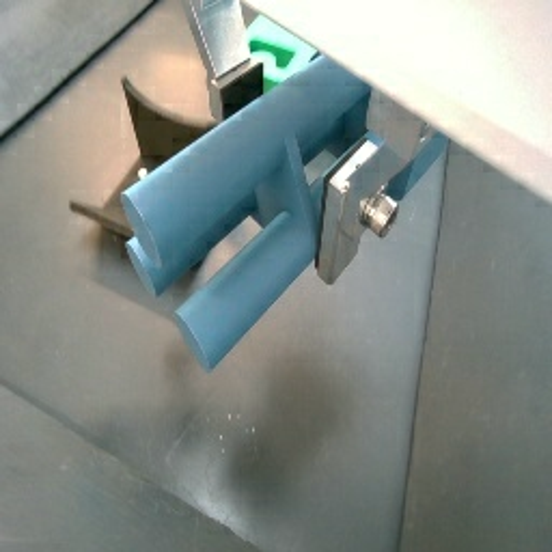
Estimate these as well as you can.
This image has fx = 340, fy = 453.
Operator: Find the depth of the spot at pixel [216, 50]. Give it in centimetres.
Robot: Maybe 13.7 centimetres.
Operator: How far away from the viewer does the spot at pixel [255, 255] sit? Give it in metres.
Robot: That's 0.117 metres.
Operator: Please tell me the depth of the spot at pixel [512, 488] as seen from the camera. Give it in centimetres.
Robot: Around 18.4 centimetres.
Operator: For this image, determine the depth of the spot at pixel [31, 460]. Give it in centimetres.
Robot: About 21.1 centimetres from the camera.
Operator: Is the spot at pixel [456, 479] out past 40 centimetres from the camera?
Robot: no
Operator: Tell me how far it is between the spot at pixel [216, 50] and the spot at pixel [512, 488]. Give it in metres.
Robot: Around 0.226 metres, point to point.
